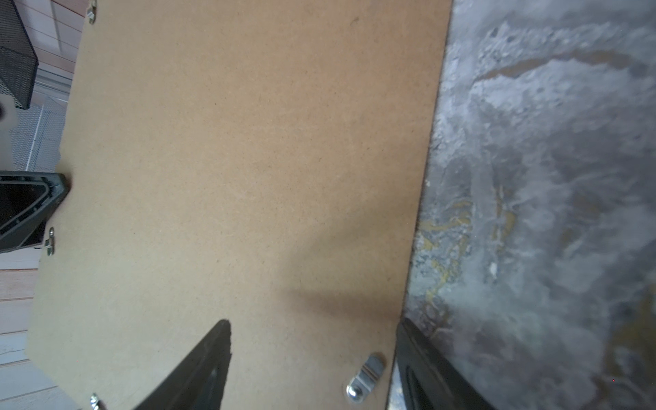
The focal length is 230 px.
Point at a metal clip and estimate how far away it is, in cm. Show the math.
Position in the image: (51, 232)
Endpoints: (49, 230), (49, 255)
Apparent size = 255 - 230 = 25 px
Physical size ≈ 2.8 cm
Depth = focal length × physical size / apparent size = 230 × 2.8 / 25 = 25.8 cm
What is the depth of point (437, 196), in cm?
9.4
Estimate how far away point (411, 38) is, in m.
0.10
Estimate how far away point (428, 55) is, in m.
0.10
